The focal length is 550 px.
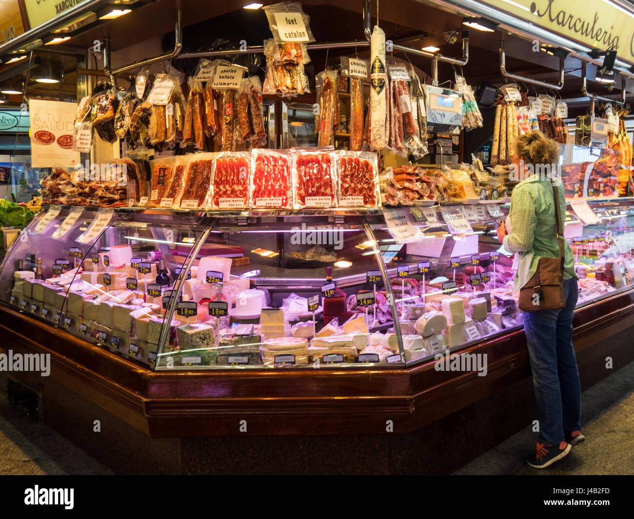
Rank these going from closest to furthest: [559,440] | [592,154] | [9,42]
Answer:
[559,440] < [9,42] < [592,154]

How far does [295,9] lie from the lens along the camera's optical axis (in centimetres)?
301

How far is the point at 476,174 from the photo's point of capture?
395cm

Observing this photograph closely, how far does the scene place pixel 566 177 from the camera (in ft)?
17.0

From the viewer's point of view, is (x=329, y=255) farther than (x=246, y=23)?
No

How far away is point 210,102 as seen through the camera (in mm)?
3279

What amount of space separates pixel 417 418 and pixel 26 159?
19.6 feet

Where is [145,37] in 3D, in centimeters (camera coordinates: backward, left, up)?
(-398, 125, 161)

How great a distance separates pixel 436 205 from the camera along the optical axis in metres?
3.32

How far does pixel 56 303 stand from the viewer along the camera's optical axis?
12.1 ft

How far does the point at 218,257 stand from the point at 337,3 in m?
1.68

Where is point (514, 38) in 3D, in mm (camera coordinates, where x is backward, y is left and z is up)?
(-4004, -1436, 1608)

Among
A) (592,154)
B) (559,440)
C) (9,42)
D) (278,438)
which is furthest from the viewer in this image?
(592,154)

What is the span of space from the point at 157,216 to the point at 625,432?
350cm

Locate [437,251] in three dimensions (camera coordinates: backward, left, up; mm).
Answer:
(-3600, -787, 51)

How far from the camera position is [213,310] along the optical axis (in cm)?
303

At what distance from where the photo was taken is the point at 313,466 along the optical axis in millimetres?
2867

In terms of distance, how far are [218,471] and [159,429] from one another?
393 millimetres

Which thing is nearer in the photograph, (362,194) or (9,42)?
(362,194)

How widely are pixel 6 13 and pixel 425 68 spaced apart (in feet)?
12.9

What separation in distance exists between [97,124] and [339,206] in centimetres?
188

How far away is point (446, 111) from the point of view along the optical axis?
11.5 ft

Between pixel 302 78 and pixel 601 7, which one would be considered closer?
pixel 302 78
